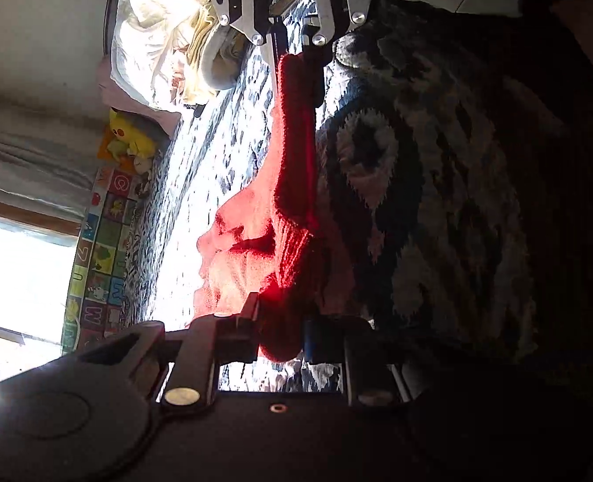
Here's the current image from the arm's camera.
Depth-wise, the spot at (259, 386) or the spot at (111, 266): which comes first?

spot at (259, 386)

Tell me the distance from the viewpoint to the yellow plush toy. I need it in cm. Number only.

174.6

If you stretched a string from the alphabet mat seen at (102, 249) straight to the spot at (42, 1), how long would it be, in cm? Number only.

148.3

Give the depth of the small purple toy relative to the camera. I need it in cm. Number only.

not in this picture

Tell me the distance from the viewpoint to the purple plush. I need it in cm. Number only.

no purple plush in view

